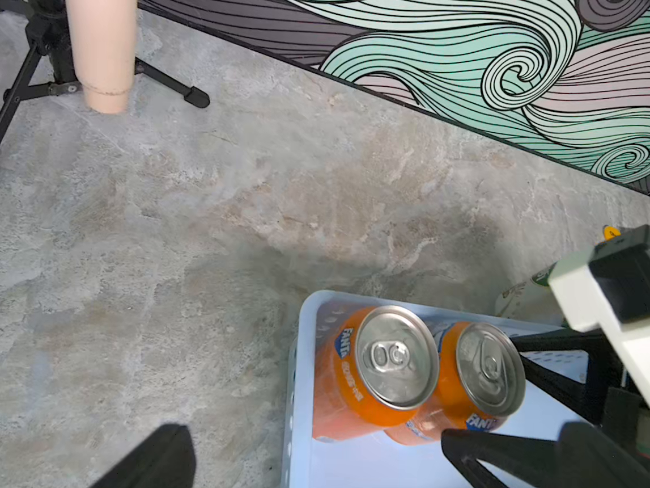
Say whether the inner orange can seen at [485, 374] is located less than 4 inches from the camera that shot this. True or false?
False.
Could you estimate how far point [368, 429] is from the camera? [inches] No need to be exact.
About 9 inches.
From the camera's point of view, is point [132, 200] or point [539, 212] farther away?
Point [539, 212].
How far is the inner orange can seen at [485, 374] to point [132, 200]? [inches] No need to be exact.
About 12 inches.
How long would a straight line from point [368, 429] to point [461, 250] be? [inches] No need to be exact.
About 10 inches.
